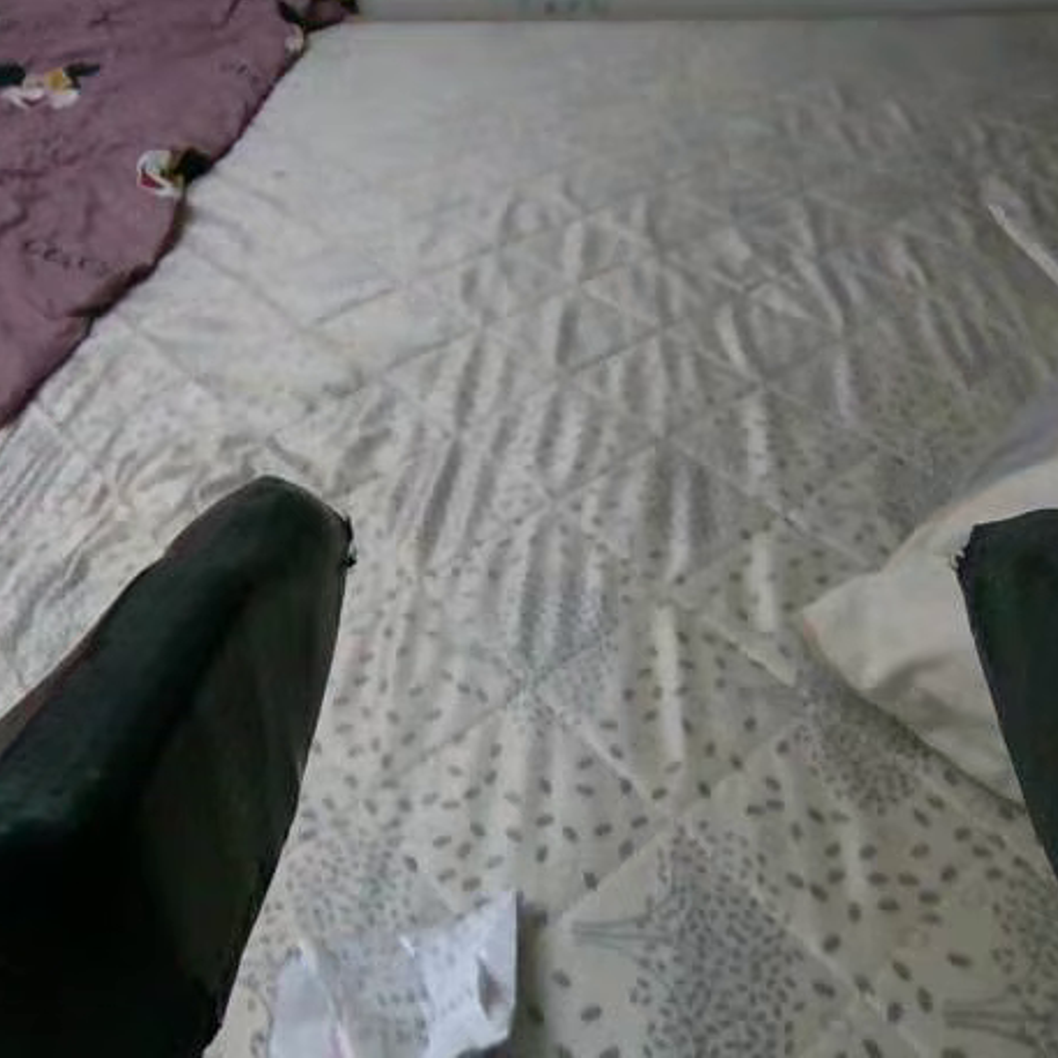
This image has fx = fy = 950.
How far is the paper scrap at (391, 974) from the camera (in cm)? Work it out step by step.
Actual size ≈ 9.6 cm
Edge pixels: (278, 974), (517, 974)
Size in the image = 517 - 278 = 239 px
Depth = focal length · actual size / size in the image = 950 · 9.6 / 239 = 38.2 cm
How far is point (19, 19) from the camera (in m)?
1.200
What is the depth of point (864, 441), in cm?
62.5
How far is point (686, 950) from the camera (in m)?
0.386
